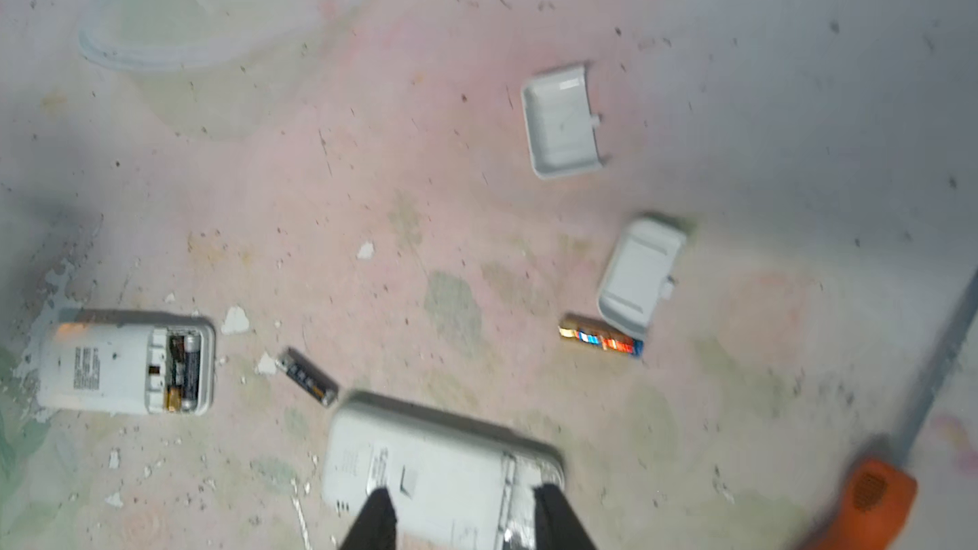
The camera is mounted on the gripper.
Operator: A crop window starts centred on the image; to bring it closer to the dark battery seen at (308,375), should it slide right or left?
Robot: left
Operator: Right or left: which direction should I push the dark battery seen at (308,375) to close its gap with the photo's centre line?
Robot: right
